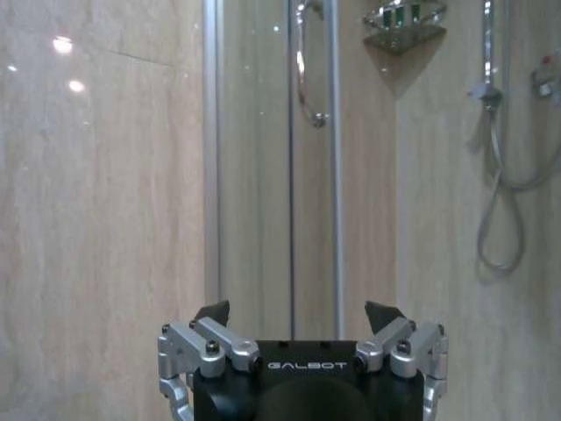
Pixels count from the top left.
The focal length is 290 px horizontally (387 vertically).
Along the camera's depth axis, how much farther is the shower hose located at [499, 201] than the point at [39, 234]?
roughly 12.1 inches

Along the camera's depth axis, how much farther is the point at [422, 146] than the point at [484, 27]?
roughly 6.9 inches

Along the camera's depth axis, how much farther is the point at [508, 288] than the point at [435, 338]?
roughly 29.1 inches

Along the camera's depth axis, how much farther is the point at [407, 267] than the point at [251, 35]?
roughly 12.6 inches

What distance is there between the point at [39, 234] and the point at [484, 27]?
roughly 52.3 inches

